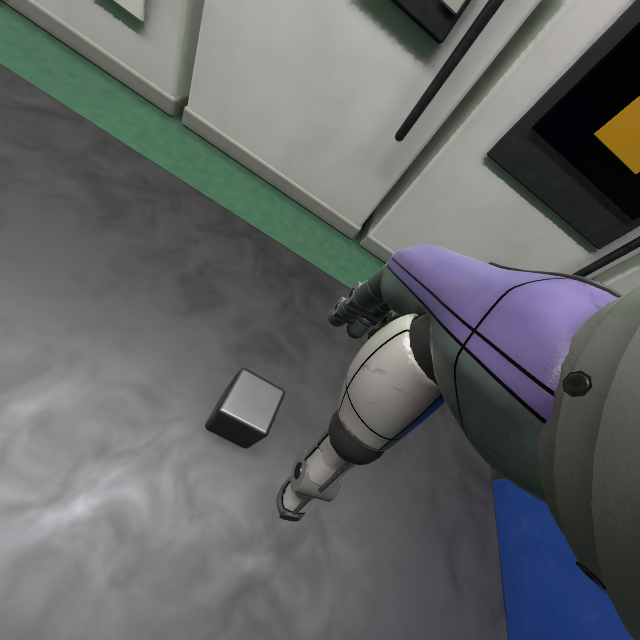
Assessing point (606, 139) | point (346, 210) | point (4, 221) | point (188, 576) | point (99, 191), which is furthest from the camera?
point (346, 210)

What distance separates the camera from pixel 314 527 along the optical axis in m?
0.301

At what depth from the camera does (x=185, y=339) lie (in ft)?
1.096

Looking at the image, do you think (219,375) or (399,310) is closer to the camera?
(399,310)

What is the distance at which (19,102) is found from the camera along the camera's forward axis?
0.385 m

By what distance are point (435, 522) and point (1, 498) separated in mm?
413

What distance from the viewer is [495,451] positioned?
0.204 feet

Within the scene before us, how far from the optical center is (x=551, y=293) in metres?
0.061

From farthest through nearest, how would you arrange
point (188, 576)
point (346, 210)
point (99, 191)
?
point (346, 210)
point (99, 191)
point (188, 576)

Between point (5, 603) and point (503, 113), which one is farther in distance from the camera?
point (503, 113)

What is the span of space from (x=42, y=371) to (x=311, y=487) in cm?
27.1

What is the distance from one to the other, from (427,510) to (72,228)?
0.525m

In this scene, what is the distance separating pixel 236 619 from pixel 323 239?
151.9 cm

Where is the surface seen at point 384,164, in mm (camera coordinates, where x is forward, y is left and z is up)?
(1395, -295, 712)

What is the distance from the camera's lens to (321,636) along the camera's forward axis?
0.261m

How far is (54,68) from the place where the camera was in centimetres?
129.3

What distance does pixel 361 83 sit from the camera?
1207mm

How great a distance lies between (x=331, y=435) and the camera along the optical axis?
0.365 feet

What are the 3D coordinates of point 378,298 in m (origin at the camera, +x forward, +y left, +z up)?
(0.157, -0.030, 0.011)

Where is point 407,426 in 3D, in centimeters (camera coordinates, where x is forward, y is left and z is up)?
(9.5, -2.7, -3.3)

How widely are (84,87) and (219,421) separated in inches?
70.31

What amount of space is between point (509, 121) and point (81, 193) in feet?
4.694
